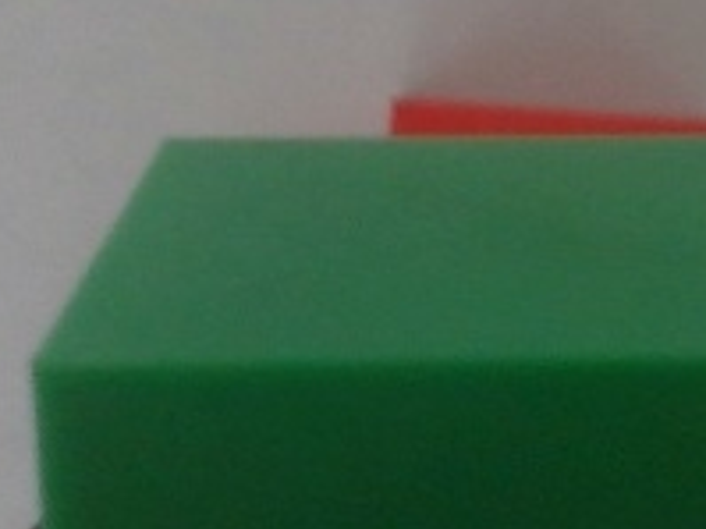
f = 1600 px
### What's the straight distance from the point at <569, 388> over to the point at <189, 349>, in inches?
0.9 in

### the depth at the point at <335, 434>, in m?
0.091 m

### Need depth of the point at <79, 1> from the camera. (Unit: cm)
24.5 cm

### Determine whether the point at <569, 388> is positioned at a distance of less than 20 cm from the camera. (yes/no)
yes

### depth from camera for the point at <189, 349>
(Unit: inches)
3.7 in

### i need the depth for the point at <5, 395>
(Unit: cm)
25.3 cm

